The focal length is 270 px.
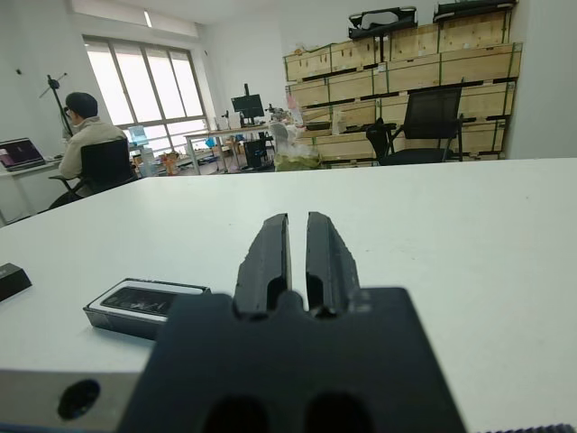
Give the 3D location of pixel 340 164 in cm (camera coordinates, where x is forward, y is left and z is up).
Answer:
(259.3, -41.0, 64.8)

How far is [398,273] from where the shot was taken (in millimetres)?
253

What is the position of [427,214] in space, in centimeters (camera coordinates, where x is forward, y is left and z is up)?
(37.0, -17.9, 2.4)

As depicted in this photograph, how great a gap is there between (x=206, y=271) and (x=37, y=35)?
415.0cm

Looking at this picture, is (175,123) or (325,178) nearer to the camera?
(325,178)

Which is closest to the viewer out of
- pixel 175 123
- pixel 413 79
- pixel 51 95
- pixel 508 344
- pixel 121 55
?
pixel 508 344

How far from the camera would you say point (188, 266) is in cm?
32.6

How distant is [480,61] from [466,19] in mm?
407

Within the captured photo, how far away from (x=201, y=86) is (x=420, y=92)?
405.8cm

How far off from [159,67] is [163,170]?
1762 millimetres

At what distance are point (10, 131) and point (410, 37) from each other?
3.899 metres

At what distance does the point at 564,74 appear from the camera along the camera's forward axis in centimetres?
171.9

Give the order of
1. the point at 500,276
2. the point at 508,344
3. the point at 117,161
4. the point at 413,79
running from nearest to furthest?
the point at 508,344 → the point at 500,276 → the point at 117,161 → the point at 413,79

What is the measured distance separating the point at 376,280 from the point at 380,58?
2751 mm

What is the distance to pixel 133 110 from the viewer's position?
3.946 m

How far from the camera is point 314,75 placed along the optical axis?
2697mm

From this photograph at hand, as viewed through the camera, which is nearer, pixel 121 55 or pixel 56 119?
pixel 56 119

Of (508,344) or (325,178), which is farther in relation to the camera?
(325,178)

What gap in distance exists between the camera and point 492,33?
6.728ft

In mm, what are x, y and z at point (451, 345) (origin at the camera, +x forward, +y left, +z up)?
(174, -100, -74)

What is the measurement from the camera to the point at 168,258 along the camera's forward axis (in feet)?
1.159

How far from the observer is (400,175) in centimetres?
57.2

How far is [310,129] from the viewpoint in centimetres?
275.1
